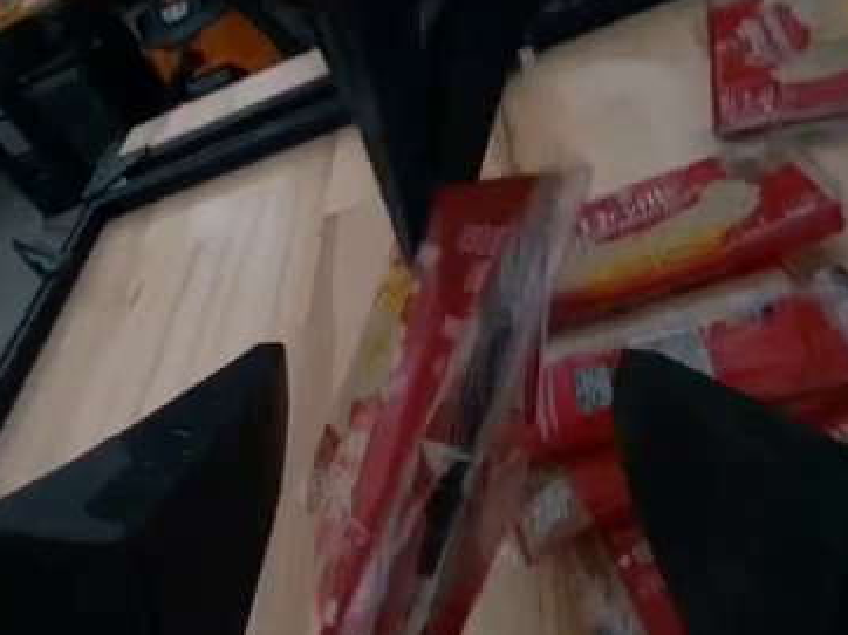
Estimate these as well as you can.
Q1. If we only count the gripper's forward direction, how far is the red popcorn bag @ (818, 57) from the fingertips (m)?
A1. Roughly 0.331 meters.

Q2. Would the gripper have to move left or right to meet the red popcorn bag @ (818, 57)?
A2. Right.

